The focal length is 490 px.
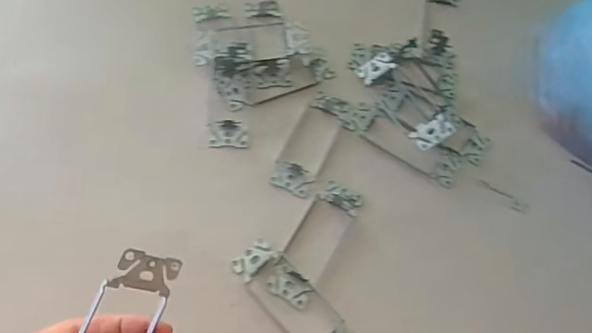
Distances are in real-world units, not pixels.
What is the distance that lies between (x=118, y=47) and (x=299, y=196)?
208 mm

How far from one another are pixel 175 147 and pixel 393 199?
0.18 m

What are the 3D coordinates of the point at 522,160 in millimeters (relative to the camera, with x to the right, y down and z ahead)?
(199, -5, 431)

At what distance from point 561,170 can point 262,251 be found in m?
0.27

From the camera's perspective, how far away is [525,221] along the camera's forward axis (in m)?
0.41

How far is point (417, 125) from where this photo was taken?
42.8 cm

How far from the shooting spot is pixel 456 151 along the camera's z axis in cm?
43.1

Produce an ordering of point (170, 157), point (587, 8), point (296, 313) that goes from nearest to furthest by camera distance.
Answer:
point (296, 313) < point (170, 157) < point (587, 8)

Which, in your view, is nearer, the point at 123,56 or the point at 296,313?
the point at 296,313

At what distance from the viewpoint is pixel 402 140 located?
1.390 feet

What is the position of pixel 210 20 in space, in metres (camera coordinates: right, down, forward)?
(-0.082, -0.140, 0.471)

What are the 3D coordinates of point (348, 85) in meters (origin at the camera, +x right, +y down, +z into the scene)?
(0.049, -0.075, 0.456)

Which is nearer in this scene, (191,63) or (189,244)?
(189,244)

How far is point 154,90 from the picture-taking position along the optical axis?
0.42 m

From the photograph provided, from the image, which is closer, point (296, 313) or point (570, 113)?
point (296, 313)

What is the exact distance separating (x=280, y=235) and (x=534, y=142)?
0.24 m

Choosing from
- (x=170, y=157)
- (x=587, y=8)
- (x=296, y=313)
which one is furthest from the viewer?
(x=587, y=8)

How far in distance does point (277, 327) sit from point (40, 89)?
0.903 ft

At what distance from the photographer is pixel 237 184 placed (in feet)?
1.30

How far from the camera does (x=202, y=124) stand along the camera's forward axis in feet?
1.36

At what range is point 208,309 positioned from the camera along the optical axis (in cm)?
35.8

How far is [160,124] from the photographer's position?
0.41 m

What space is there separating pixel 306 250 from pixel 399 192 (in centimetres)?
9.5
